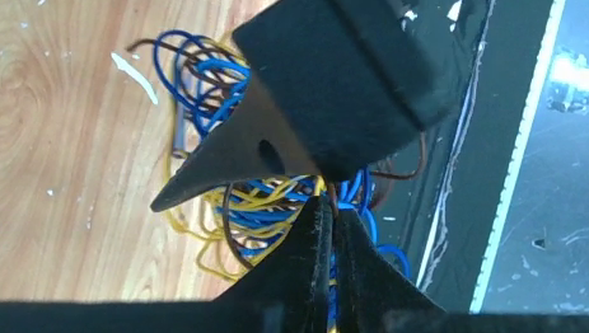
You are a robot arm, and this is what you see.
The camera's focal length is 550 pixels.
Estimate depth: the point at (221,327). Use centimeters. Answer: approx. 3.5 cm
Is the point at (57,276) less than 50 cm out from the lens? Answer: yes
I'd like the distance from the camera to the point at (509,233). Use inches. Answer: approx. 16.1 in
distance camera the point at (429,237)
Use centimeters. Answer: approx. 38.4 cm
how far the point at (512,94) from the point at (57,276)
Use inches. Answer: approx. 12.4 in
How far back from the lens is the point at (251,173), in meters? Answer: approx. 0.115 m
